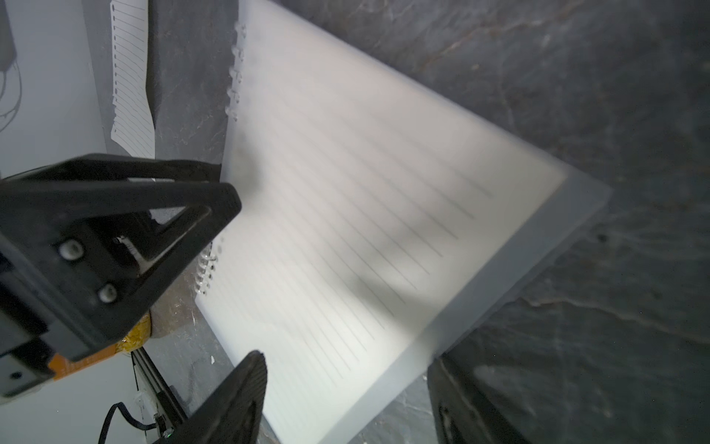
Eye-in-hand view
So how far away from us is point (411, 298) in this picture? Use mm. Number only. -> 95
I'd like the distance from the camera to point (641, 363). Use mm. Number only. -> 61
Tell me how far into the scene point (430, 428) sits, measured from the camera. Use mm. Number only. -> 100
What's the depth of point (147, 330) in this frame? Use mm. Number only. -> 390
